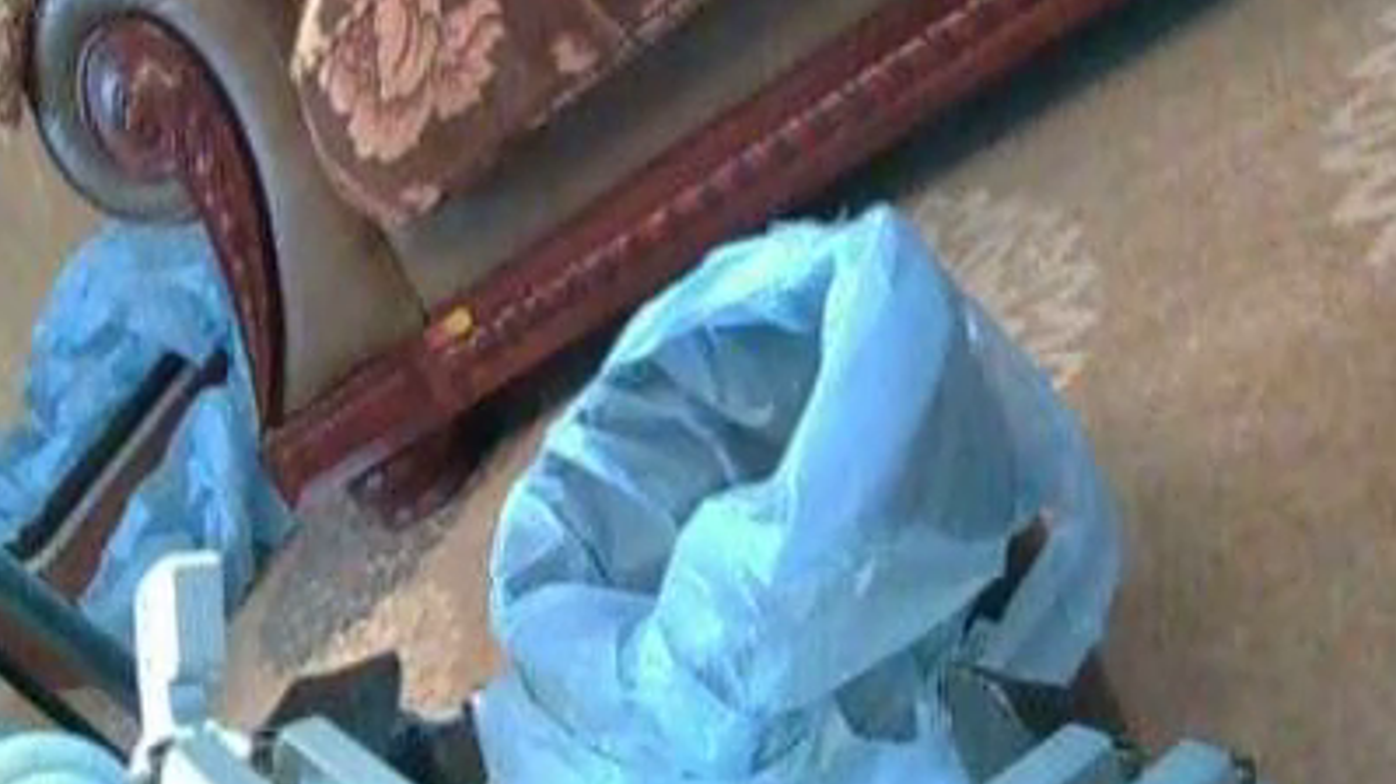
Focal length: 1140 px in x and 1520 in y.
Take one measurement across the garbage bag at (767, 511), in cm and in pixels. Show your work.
Actual size ≈ 24.8 cm
Edges: (505, 511), (1110, 511)
Size in the image = 1110 - 505 = 605 px
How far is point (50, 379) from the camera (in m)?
1.75
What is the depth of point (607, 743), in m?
0.42
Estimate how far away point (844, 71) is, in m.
1.02
